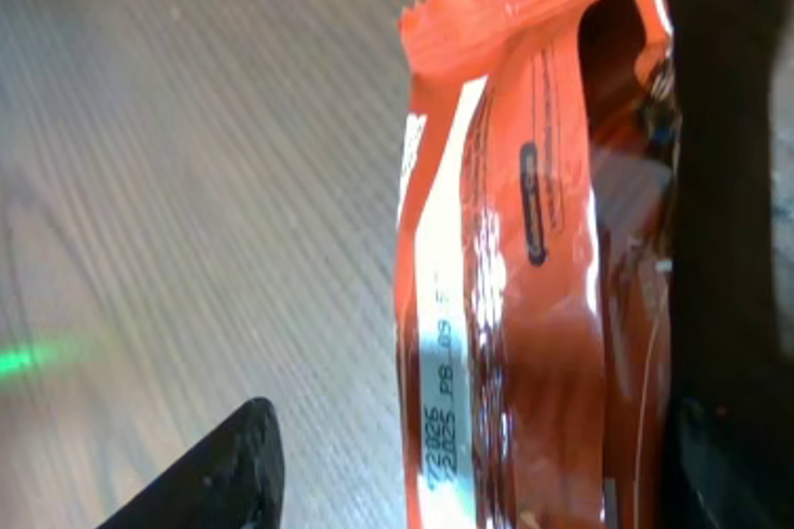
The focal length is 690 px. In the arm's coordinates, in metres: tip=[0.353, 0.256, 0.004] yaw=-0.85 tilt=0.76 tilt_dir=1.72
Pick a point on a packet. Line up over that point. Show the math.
Packet: pixel (531, 304)
Spot straight below the gripper: (455, 450)
Gap right in the picture ~ 0.017 m
Gap up in the picture ~ 0.024 m
Picture right, in the arm's axes = (cos(yaw), sin(yaw)) = (cos(-0.85), sin(-0.85)) = (0.660, -0.751)
Picture up, in the arm's axes = (-sin(yaw), cos(yaw)) = (0.751, 0.660)
Move = gap right * picture right + gap up * picture up = 0.017 * (0.660, -0.751) + 0.024 * (0.751, 0.660) = (0.029, 0.003) m
Goal = tip + move = (0.353, 0.256) + (0.029, 0.003) = (0.382, 0.259) m
Distance to move = sqrt(0.029**2 + 0.003**2) = 0.029 m
Lined up to begin with (within 0.02 m)? 0.029 >= 0.02, so no
